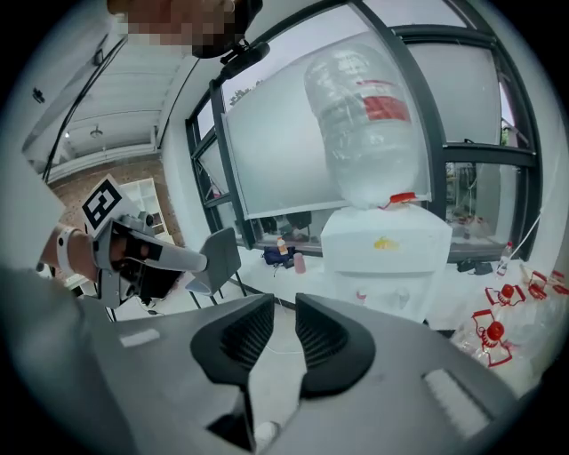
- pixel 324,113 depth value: 26 cm
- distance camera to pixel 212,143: 147 cm
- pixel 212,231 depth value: 201 cm
